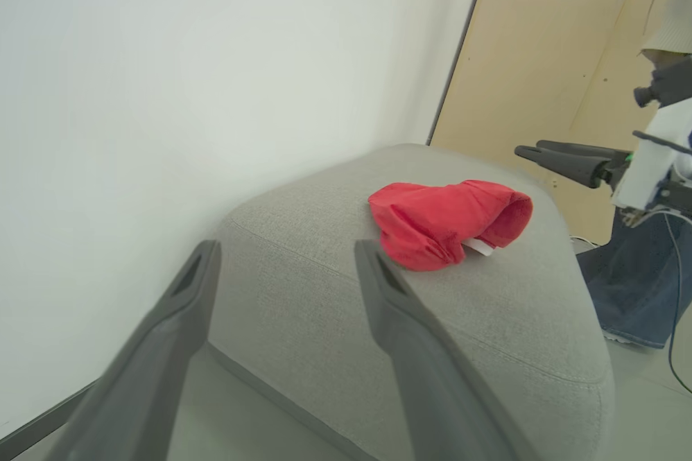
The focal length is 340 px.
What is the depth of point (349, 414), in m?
0.41
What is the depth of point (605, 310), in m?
0.85
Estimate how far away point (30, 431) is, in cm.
46.2
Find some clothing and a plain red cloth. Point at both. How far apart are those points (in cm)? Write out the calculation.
Clothing: at (629, 269), depth ≈ 82.3 cm
Plain red cloth: at (428, 217), depth ≈ 39.4 cm
Offset in the image plane ≈ 70.2 cm
Depth offset = 82.3 - 39.4 = 42.9 cm
Total distance = sqrt(offset in the image plane^2 + depth offset^2) = sqrt(70.2^2 + 42.9^2) = 82.3 cm
